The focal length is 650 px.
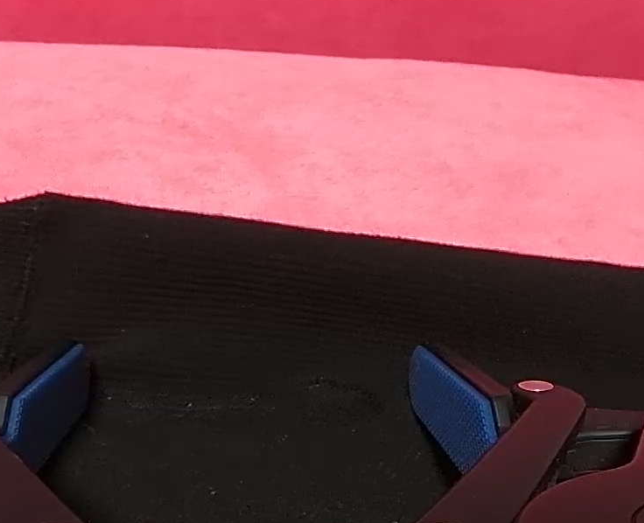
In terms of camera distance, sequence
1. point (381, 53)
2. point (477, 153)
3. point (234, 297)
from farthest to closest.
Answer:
1. point (381, 53)
2. point (477, 153)
3. point (234, 297)

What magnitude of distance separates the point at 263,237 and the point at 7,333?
7.5 cm

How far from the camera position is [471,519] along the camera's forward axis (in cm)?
7.4

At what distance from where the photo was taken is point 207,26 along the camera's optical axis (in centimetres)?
69.8

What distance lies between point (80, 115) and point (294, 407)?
172 millimetres

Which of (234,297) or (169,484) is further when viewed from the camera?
(234,297)

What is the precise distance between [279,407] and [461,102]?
21.8 cm

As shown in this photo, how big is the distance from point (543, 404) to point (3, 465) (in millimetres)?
82

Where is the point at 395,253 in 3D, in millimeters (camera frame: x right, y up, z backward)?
(21, 2, -189)

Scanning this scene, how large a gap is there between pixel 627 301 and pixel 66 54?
0.280 metres

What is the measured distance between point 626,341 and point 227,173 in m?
0.155

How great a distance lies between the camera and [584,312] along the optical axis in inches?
7.23

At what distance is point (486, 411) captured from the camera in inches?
4.37

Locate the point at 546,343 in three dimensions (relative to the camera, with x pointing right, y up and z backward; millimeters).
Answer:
(63, -24, -176)

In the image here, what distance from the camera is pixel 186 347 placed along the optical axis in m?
0.158

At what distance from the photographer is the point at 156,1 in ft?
2.209

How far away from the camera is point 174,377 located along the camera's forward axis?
15.3 cm

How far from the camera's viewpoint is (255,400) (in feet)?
0.506

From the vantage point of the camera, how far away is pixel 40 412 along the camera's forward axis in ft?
0.364

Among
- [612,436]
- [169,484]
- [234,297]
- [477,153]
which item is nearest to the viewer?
[612,436]

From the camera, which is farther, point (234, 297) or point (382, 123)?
point (382, 123)

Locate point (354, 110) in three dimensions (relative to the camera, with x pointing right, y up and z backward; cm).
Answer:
(1.6, 6.9, -29.7)

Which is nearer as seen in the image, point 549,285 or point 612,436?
point 612,436
